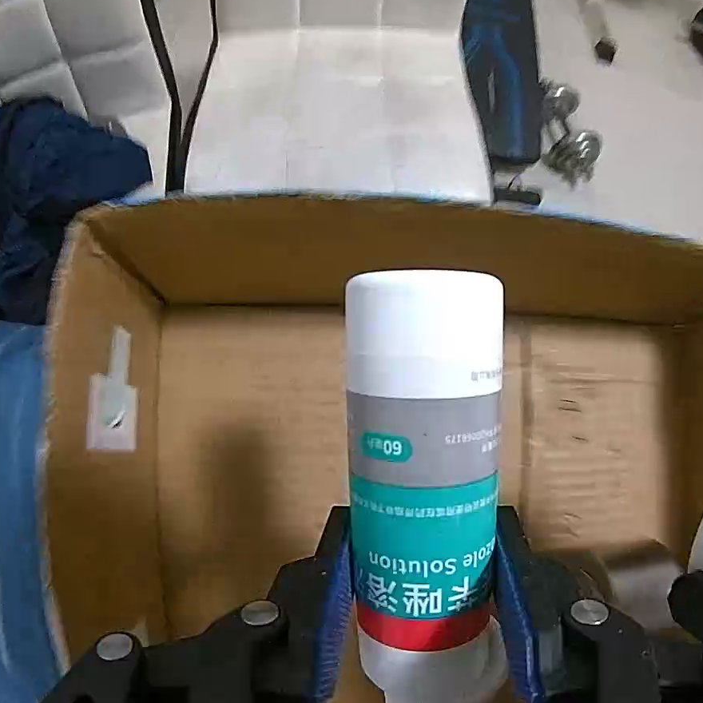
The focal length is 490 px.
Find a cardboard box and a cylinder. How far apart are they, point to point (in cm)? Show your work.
Cardboard box: at (653, 355), depth ≈ 28.7 cm
Cylinder: at (422, 333), depth ≈ 9.0 cm
Difference across the image ≈ 14.9 cm
Depth difference = 28.7 - 9.0 = 19.7 cm
Distance = sqrt(difference across the image^2 + depth difference^2) = sqrt(14.9^2 + 19.7^2) = 24.7 cm
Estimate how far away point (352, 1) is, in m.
0.56
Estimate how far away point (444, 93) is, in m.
0.64
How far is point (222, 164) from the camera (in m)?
0.56
